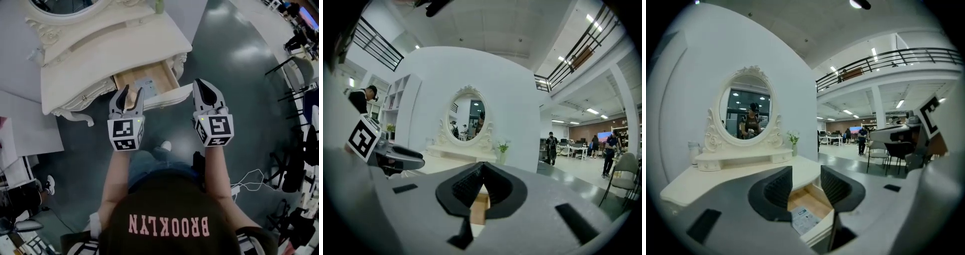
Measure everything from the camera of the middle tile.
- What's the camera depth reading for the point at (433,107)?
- About 91.3 cm
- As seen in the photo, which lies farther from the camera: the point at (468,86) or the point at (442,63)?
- The point at (442,63)
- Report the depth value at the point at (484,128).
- About 77.7 cm
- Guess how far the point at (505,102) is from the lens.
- About 82.2 cm
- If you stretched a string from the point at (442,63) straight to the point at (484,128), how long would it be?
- About 134.2 cm
